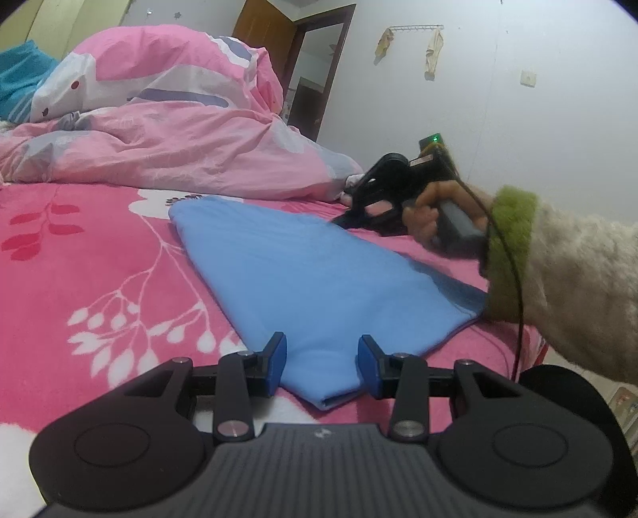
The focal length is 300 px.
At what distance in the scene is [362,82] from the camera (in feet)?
5.905

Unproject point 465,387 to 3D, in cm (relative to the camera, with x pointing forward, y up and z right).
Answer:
(7.6, -3.4, 4.3)

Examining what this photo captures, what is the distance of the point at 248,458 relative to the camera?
1.99 inches

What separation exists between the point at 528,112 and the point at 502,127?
0.179m

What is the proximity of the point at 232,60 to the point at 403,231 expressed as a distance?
70.4cm

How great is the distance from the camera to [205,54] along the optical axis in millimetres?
576

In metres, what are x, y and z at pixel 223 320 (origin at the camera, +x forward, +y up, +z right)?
(0.174, -0.030, -0.060)

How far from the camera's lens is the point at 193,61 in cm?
55.7

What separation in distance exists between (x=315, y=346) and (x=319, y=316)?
2.9 cm

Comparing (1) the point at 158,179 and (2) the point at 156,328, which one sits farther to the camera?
(1) the point at 158,179

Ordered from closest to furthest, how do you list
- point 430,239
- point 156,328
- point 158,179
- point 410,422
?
point 410,422, point 156,328, point 430,239, point 158,179

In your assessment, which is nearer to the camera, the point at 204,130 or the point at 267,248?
the point at 267,248

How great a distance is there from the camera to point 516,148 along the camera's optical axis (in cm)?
114.6

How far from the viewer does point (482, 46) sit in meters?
1.124

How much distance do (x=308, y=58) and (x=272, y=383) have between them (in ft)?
11.252

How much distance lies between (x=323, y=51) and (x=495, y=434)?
11.500 feet

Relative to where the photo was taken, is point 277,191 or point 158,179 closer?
point 158,179

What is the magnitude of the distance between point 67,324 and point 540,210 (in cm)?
36.5

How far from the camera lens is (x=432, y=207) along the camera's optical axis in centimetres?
29.3

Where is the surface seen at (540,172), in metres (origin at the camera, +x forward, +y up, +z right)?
(1.081, 0.475, 1.051)

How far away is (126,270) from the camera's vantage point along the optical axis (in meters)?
0.194

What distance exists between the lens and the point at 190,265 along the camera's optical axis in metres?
0.231

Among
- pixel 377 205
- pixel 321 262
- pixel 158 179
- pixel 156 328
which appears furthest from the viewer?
pixel 158 179
